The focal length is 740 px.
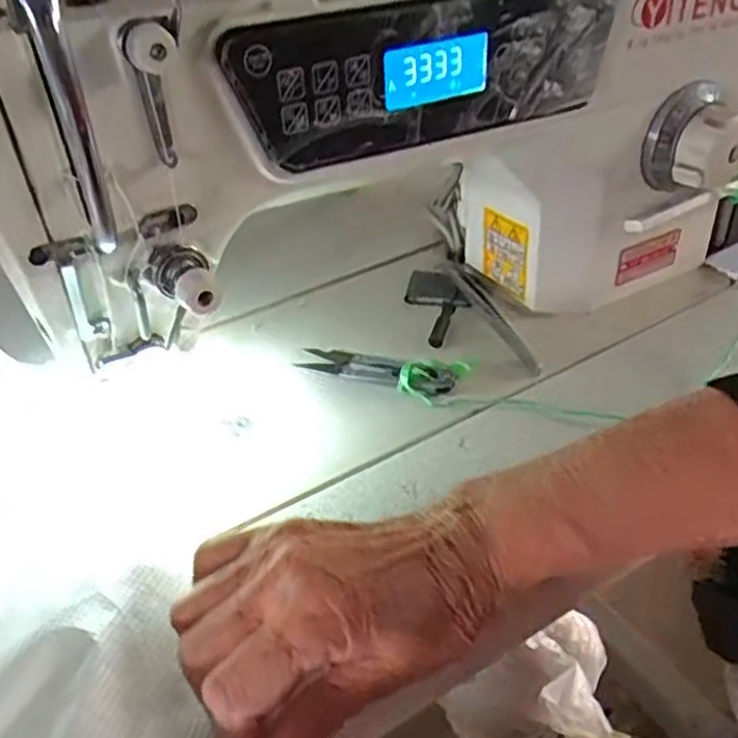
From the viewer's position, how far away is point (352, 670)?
26.6 cm

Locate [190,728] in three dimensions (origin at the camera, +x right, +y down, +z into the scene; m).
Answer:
(-0.064, 0.128, 0.265)

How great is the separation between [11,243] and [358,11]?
170 mm

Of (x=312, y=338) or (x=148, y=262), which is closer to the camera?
(x=148, y=262)

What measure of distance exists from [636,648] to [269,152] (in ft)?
2.583

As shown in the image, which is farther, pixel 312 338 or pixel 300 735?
pixel 312 338

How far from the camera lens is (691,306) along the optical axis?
0.478m

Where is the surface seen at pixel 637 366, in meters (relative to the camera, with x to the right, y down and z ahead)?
(0.160, -0.002, 0.440)

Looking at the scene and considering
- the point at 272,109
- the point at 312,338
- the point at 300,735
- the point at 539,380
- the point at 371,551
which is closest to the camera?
the point at 300,735

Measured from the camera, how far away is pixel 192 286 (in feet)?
0.985

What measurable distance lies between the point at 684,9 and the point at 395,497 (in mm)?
299

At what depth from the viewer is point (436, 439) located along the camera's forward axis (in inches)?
15.68

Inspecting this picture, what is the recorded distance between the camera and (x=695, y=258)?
0.513 metres

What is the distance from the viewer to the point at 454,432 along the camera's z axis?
40.0 centimetres

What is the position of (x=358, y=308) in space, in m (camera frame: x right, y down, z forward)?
(-0.008, -0.042, 0.511)

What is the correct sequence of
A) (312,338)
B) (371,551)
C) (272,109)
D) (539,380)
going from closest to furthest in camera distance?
(371,551) → (272,109) → (539,380) → (312,338)

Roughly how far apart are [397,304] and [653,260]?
0.555ft

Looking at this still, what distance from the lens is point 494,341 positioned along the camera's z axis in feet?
1.533

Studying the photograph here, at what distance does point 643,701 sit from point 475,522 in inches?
29.85

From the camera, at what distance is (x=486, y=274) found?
0.508 metres

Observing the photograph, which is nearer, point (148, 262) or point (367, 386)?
point (148, 262)

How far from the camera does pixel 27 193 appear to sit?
28.5cm
